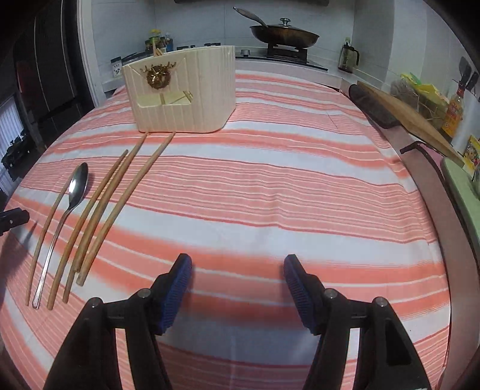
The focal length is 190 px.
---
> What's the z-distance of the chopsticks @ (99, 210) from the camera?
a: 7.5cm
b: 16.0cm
b
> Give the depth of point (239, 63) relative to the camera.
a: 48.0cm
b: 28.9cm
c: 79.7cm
a
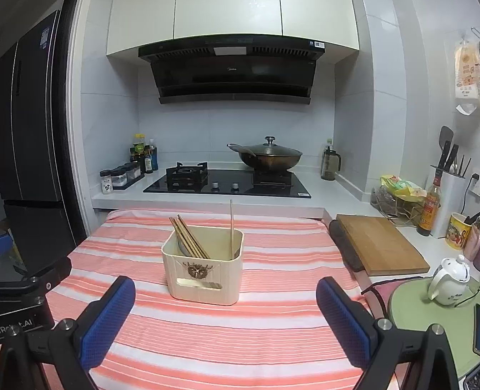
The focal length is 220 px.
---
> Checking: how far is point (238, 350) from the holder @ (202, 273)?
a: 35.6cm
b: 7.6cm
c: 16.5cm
c
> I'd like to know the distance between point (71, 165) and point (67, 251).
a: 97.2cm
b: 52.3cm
b
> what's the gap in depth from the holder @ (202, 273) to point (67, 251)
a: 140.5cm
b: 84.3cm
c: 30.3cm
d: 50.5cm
d
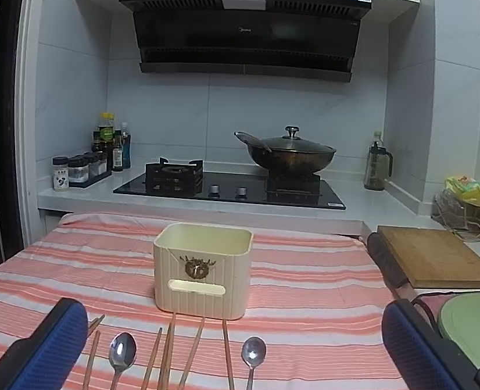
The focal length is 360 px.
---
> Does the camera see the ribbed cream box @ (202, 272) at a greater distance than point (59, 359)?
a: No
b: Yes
b
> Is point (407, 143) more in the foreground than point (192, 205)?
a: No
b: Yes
a
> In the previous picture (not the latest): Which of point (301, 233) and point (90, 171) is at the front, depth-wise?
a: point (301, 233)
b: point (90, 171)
a
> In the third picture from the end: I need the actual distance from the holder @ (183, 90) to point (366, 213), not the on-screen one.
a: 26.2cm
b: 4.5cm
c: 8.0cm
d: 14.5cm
a
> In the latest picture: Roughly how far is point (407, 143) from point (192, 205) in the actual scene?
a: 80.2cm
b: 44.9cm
a
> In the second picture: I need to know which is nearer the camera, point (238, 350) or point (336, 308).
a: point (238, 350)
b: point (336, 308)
b
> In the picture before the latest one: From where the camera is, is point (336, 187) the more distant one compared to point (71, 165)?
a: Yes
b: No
a
